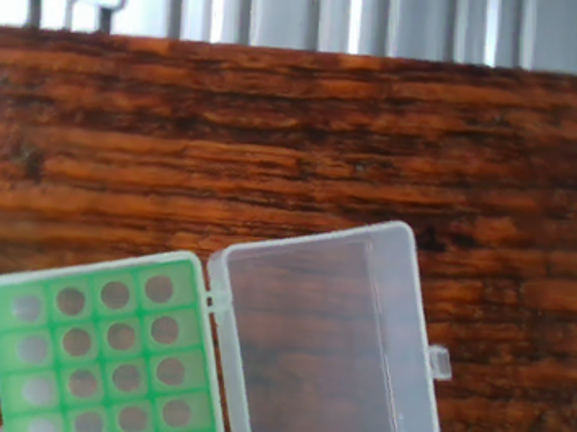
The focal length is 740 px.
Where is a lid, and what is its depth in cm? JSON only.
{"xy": [332, 364], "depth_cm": 42.1}
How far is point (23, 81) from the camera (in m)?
0.422
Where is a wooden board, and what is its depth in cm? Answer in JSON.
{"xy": [121, 148], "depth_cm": 42.5}
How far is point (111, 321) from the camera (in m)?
0.293
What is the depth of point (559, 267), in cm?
43.2
